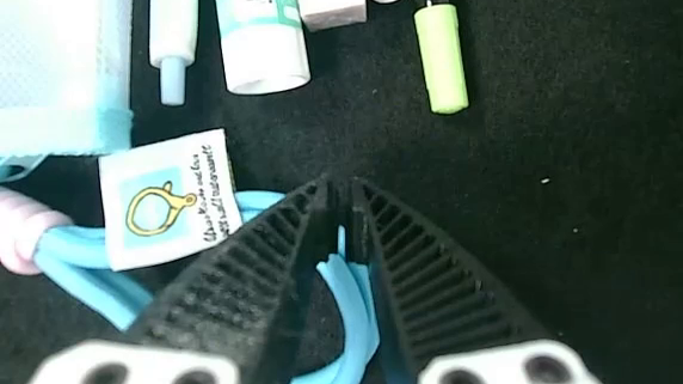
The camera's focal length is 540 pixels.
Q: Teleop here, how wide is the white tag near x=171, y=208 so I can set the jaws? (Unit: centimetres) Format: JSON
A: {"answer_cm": 3.0}
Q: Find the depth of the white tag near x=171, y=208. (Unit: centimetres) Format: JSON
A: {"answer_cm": 12.9}
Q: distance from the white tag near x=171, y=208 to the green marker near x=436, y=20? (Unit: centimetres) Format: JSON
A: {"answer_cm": 7.9}
